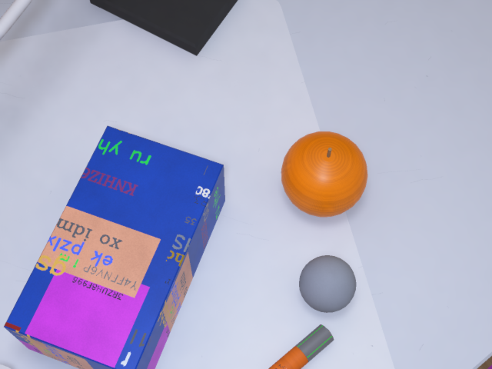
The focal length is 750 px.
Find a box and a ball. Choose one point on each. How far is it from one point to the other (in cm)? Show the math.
Box: at (121, 256), depth ≈ 48.6 cm
Ball: at (327, 284), depth ≈ 50.4 cm
Gap in the image plane ≈ 13.8 cm
Depth gap = 50.4 - 48.6 = 1.8 cm
Distance = sqrt(gap in the image plane^2 + depth gap^2) = sqrt(13.8^2 + 1.8^2) = 13.9 cm
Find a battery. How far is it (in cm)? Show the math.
Location: (305, 350)
Opposite edges: (295, 345), (308, 361)
Size in the image = sqrt((308 - 295)^2 + (361 - 345)^2) = 21 px
Physical size ≈ 1.4 cm
Distance = focal length * physical size / size in the image = 750 * 1.4 / 21 = 50.0 cm
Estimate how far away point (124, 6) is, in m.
0.631
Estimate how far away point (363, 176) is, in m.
0.532
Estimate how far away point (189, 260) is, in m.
0.509
